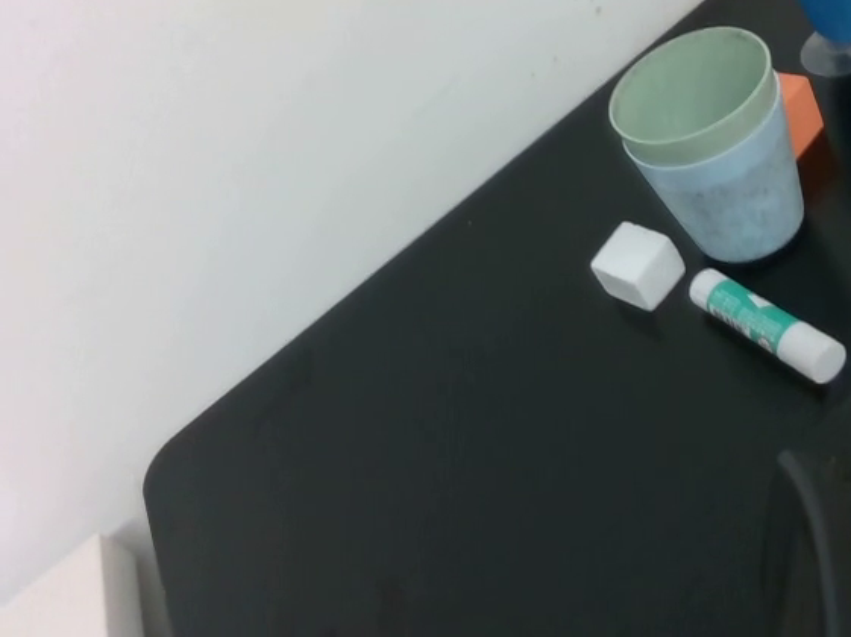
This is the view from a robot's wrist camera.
the white cube at (639, 266) width, estimated - 1.7 in
the light blue cup at (733, 197) maximum length - 4.7 in
object width the light blue cup at (733, 197) - 2.8 in
3D dist the light blue cup at (733, 197) to the white cube at (639, 266) - 2.6 in
